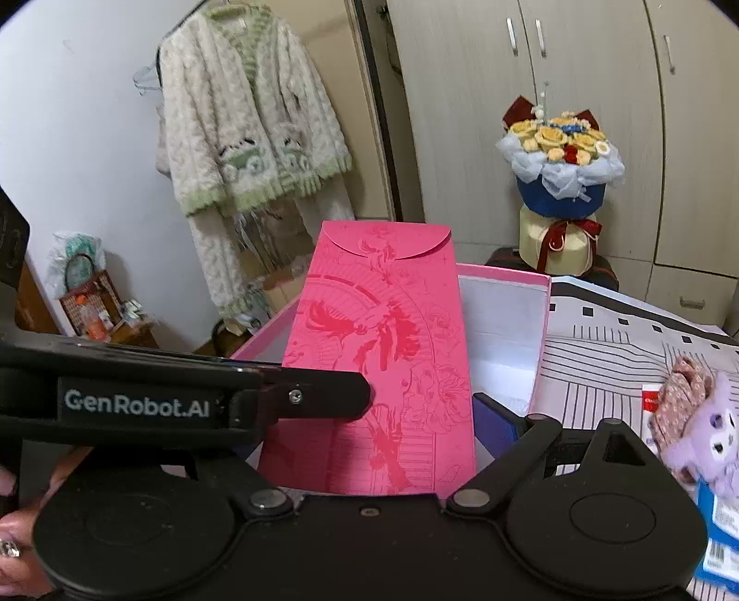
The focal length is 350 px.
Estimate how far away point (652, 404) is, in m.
0.242
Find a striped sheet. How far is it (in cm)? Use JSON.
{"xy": [609, 351], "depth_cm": 31.9}
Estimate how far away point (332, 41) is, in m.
0.854
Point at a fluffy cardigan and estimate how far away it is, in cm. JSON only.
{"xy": [249, 125], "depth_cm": 78.4}
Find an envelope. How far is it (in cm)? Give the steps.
Position in the image: (384, 360)
Endpoints: (283, 356), (467, 360)
Size in the image = sqrt((467 - 283)^2 + (360 - 356)^2) = 184 px
Actual size ≈ 8.3 cm
Distance = focal length * actual size / size in the image = 350 * 8.3 / 184 = 15.8 cm
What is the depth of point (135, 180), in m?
1.069
